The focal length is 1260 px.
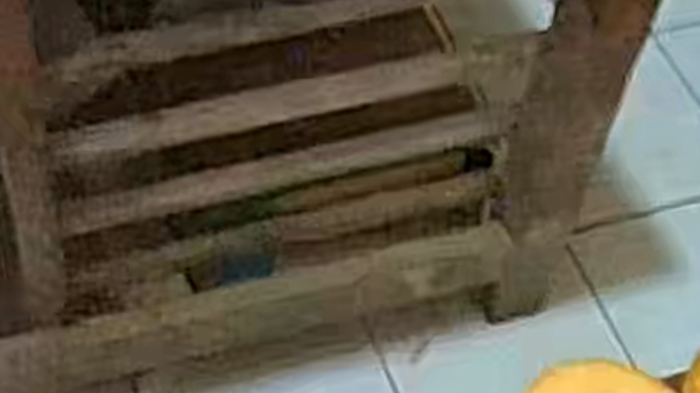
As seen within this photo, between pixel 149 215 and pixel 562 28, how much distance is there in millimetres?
478

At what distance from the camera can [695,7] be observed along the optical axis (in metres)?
2.52

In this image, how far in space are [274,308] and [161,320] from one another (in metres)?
0.15

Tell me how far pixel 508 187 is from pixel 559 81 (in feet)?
0.58

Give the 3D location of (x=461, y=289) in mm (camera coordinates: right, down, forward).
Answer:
(137, 114, 1564)

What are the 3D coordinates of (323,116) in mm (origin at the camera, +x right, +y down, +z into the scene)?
(-29, -88, 1381)

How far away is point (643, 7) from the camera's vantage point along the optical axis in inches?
49.68

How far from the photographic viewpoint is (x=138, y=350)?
1.44 meters

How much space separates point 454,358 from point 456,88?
1.295 feet

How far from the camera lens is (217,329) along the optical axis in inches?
58.41

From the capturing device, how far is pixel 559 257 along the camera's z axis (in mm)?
1565

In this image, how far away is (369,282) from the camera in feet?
5.04

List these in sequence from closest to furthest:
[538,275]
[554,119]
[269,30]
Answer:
[269,30]
[554,119]
[538,275]

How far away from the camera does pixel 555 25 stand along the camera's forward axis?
4.279 ft

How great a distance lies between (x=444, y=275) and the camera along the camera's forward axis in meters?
1.55

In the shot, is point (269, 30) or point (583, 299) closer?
point (269, 30)

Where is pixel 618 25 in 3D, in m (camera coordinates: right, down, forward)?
(0.267, -0.171, 1.283)

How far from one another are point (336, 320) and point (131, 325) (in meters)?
0.26

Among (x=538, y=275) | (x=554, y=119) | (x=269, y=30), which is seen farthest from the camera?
(x=538, y=275)

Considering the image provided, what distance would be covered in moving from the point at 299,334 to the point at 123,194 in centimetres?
33.2

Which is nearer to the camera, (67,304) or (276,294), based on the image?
(67,304)

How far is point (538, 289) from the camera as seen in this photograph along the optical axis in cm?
158.4

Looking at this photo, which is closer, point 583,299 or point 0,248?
point 0,248
